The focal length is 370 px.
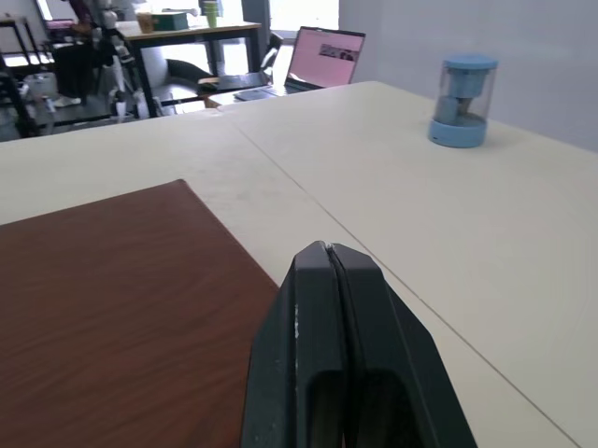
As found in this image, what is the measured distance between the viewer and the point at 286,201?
1.440 ft

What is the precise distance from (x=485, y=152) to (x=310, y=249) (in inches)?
21.26

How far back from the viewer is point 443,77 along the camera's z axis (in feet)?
1.717

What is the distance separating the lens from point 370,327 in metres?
0.063

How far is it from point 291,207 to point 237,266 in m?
0.173

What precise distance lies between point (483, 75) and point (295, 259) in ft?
1.723

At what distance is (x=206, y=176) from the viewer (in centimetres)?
50.5

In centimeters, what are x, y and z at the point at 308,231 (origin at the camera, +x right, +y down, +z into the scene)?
(1.1, 1.1, 38.2)

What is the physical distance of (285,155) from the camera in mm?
554

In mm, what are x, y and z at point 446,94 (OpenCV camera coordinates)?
(214, -184, 526)

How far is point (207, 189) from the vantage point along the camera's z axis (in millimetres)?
475

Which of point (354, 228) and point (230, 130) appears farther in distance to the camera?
point (230, 130)

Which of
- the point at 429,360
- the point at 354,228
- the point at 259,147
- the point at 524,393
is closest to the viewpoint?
the point at 429,360

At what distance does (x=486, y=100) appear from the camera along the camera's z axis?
516 millimetres

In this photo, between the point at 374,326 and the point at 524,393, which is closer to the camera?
the point at 374,326

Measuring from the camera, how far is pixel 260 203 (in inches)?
17.29

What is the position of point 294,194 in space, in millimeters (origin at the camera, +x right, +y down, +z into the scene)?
(-5, -33, 451)

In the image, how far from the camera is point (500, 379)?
235mm

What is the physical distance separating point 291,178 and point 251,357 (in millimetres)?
432

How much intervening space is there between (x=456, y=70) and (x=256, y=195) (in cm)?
32.7

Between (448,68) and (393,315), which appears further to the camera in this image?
(448,68)

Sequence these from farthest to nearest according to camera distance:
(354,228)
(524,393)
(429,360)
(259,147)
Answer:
(259,147) > (354,228) > (524,393) > (429,360)
